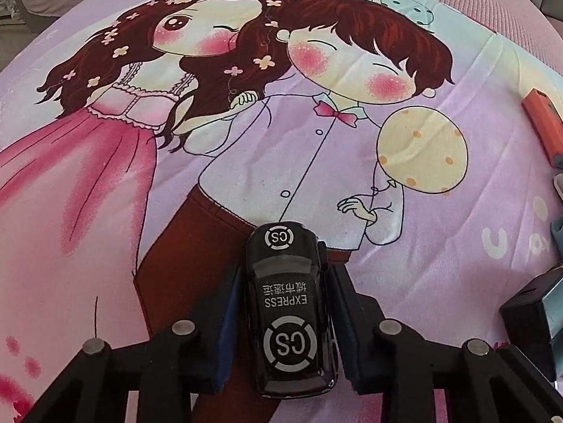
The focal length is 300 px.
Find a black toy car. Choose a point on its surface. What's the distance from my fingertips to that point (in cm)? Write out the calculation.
Where the fingertips would meet: pixel (281, 273), depth ≈ 13.1 cm
Black toy car: pixel (296, 363), depth ≈ 9.1 cm
Ahead = object depth − fingertip depth = 9.1 − 13.1 = -4.0 cm
Right of the fingertips ≈ 0.5 cm
Down from the fingertips ≈ 2.2 cm
Total distance = √(ahead² + right² + down²) = √((-4.0)² + 0.5² + 2.2²) = 4.6 cm
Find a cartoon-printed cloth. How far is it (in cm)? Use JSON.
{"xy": [214, 96], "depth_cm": 16.7}
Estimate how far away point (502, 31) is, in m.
0.28
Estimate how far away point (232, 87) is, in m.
0.17
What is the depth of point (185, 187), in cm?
13.9
